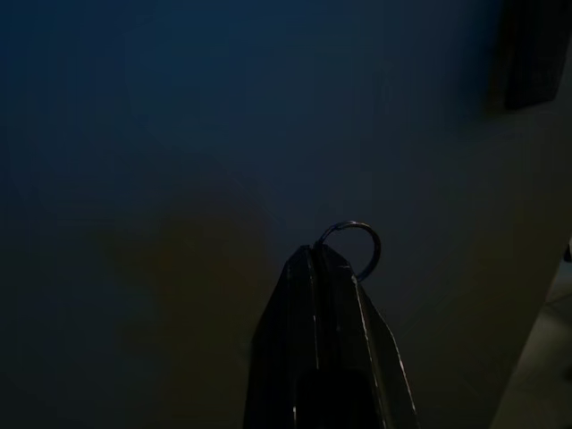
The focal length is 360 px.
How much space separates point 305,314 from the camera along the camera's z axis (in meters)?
0.078

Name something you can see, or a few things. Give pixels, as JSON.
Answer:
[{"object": "metal key ring", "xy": [357, 246]}]

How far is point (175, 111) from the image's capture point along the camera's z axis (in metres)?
0.190

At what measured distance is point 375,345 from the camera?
72 millimetres

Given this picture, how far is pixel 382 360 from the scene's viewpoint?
0.226ft

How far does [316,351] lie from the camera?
71 millimetres

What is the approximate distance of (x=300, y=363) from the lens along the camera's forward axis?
0.223ft

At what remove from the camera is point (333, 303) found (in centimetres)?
7.9
